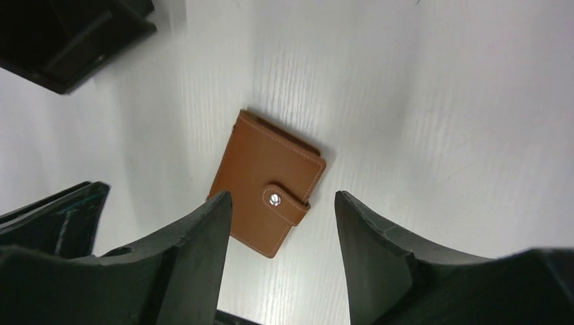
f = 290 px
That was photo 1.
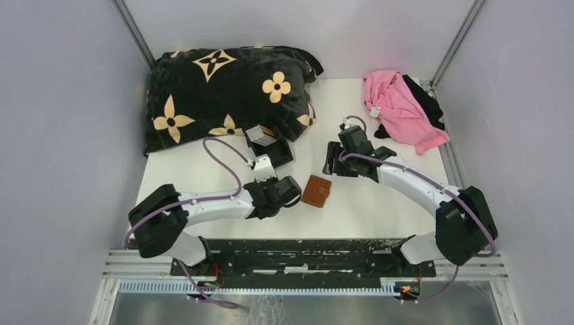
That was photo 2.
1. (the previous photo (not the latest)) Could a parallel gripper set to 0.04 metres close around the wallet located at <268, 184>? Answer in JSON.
{"value": false}
